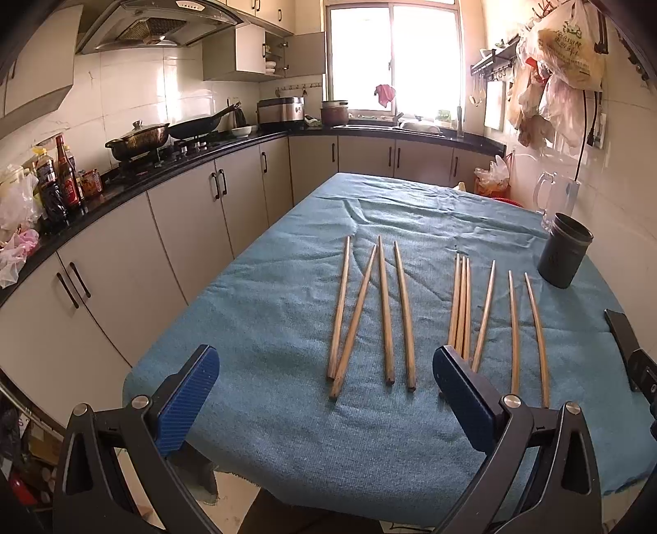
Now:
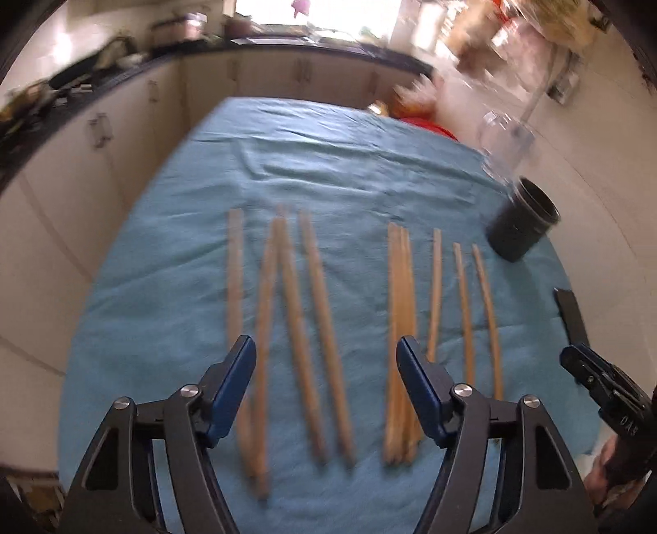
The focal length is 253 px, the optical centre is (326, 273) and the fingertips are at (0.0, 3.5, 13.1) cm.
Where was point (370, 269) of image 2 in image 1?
[440, 278]
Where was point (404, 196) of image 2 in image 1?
[470, 240]
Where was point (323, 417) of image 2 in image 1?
[395, 354]
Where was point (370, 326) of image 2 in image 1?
[437, 308]
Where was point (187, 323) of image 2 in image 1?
[307, 288]
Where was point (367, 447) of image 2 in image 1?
[426, 382]
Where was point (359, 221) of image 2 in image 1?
[434, 252]
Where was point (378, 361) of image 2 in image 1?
[441, 328]
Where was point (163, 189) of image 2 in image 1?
[292, 221]
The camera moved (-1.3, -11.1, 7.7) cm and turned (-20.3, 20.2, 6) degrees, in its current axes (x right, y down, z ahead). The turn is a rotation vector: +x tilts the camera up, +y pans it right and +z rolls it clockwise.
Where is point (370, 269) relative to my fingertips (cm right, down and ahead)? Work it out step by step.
Match in image 1: (440, 278)
Lens distortion: small
With the camera's turn undone = (440, 278) rotated by (20.3, -20.2, -6) degrees = (342, 181)
Shift in y = 181 - 269 = -88 px
Pixels from centre = 181 - 273 = -92 px
Depth = (focal length · move down - pixels from centre · move ahead) / shift = (253 · (-11.1) - (-92) · 7.7) / (-88) = (-2808.3 - (-708.4)) / (-88) = -2099.9 / (-88) = 23.9 cm
Right of the camera = (x - centre x) · depth / focal length = (370 - 326) · 23.9 / 253 = 4.2 cm
Down from the camera = (y - centre y) · depth / focal length = (269 - 273) · 23.9 / 253 = -0.4 cm
Offset = (right, down, depth) - fingertips = (4.2, -0.4, 23.9) - (0.0, 3.5, 13.1) = (4.2, -3.9, 10.8) cm
Between the fingers? no
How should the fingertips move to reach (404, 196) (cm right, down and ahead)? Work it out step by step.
Match in image 1: (470, 240)
Lens distortion: significant, but it mostly cancels in the depth
With the camera's turn undone = (470, 240) rotated by (20.3, -20.2, -6) degrees = (369, 139)
Shift in y = 139 - 196 = -57 px
Pixels from centre = 139 - 273 = -134 px
Depth = (focal length · move down - pixels from centre · move ahead) / shift = (253 · (-11.1) - (-134) · 7.7) / (-57) = (-2808.3 - (-1031.8)) / (-57) = -1776.5 / (-57) = 31.2 cm
Right of the camera ≈ 10.3 cm
Down from the camera ≈ -10.3 cm
Offset = (right, down, depth) - fingertips = (10.3, -10.3, 31.2) - (0.0, 3.5, 13.1) = (10.3, -13.8, 18.1) cm
Between the fingers? no
